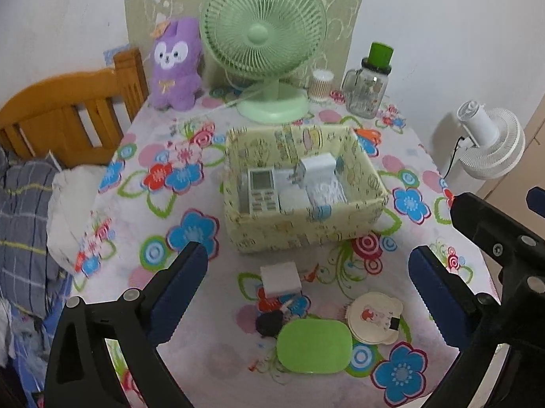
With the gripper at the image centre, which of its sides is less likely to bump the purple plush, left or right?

right

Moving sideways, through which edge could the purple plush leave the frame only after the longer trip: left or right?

right

